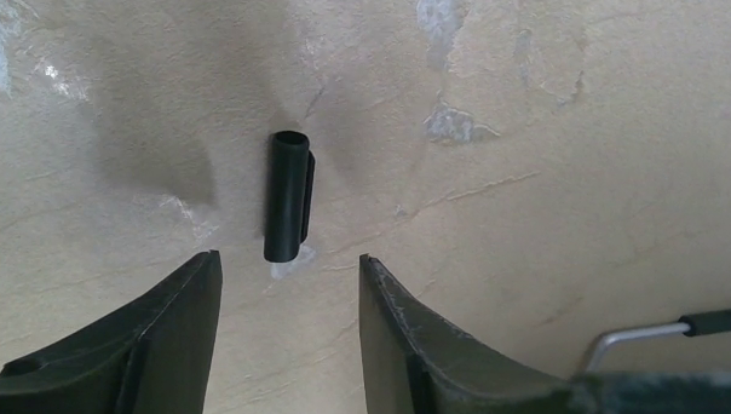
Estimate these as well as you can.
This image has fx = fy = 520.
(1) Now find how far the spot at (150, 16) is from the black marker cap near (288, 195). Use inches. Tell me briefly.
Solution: Close to 2.5in.
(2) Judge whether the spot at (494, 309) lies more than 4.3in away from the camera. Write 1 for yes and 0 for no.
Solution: 1
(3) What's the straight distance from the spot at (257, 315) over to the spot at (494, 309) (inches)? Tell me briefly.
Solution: Around 4.1in, point to point.
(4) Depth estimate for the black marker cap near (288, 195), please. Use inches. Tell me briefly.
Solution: Close to 6.1in.
